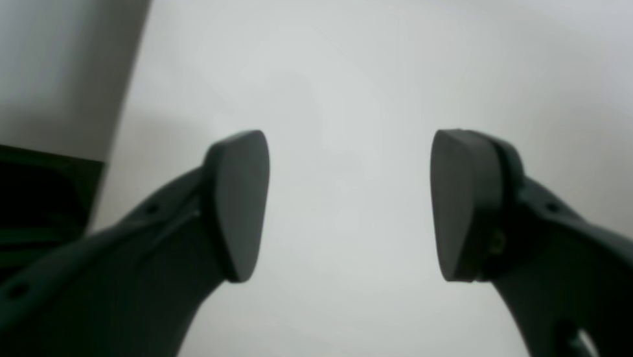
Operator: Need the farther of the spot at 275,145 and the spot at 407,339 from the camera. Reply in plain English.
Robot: Between the spot at 275,145 and the spot at 407,339, the more distant from the lens is the spot at 275,145.
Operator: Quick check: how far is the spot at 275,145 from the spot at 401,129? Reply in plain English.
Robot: The spot at 275,145 and the spot at 401,129 are 9.1 centimetres apart.
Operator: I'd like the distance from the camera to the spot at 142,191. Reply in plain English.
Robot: The distance between the lens and the spot at 142,191 is 28.7 centimetres.
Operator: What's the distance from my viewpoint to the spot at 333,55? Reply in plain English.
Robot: The distance from the camera to the spot at 333,55 is 25.4 centimetres.
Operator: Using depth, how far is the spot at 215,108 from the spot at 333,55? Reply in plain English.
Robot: Measured point to point, the spot at 215,108 and the spot at 333,55 are 9.9 centimetres apart.
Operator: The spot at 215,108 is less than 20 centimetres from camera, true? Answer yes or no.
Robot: no
